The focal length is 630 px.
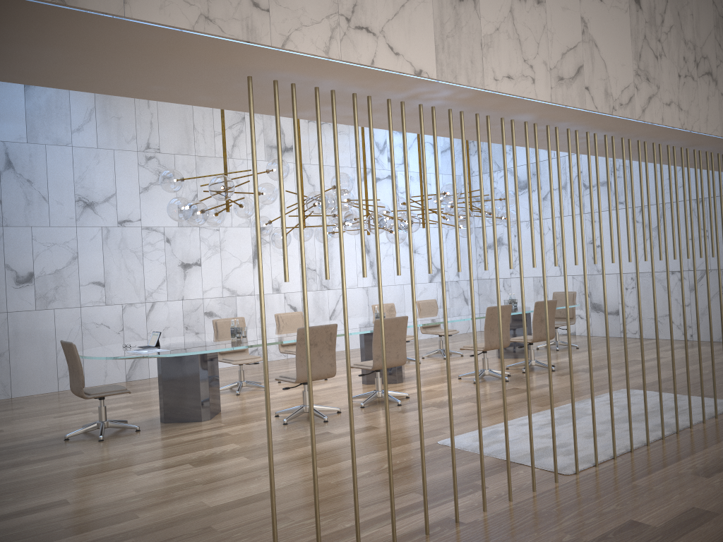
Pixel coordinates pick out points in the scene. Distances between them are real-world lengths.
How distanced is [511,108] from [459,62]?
0.72 m

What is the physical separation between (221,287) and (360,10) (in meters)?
8.59

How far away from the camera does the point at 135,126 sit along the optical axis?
33.9 ft

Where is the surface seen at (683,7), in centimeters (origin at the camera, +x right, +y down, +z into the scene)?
(260, -213, 506)

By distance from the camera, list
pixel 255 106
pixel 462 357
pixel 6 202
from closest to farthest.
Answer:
pixel 255 106 → pixel 6 202 → pixel 462 357

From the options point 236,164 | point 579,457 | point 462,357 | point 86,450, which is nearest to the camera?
point 579,457

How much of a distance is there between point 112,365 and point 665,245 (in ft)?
26.9

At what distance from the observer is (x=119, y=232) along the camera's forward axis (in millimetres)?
10099

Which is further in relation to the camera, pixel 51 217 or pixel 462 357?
pixel 462 357

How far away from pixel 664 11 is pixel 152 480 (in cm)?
537

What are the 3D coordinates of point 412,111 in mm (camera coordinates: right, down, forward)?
(325, -1011, 3978)

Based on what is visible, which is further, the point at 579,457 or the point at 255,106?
the point at 579,457

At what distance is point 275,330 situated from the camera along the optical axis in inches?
322

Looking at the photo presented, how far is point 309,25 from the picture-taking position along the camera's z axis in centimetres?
286

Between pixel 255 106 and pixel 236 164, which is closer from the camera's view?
pixel 255 106

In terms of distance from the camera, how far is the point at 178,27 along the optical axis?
2488 mm

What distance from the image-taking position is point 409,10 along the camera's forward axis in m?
3.24

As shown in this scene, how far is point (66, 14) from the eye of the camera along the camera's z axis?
7.58 ft

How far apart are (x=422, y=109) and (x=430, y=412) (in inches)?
152

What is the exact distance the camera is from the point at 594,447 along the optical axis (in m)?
4.55

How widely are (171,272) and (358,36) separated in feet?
27.2

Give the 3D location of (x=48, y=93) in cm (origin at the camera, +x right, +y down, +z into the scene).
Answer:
(-478, -271, 955)

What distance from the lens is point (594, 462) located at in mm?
4593
